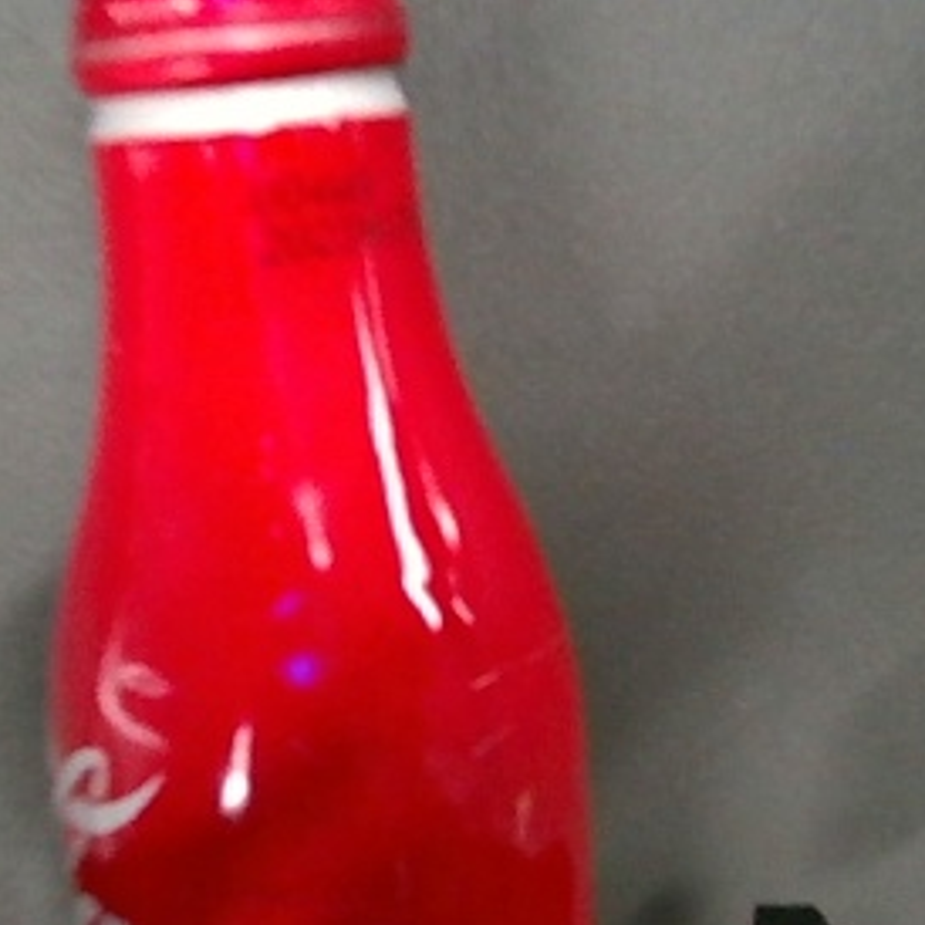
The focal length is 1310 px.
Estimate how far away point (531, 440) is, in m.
0.14
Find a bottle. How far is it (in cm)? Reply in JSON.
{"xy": [308, 690], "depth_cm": 10.4}
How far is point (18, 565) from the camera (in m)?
0.14
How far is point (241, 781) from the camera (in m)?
0.10
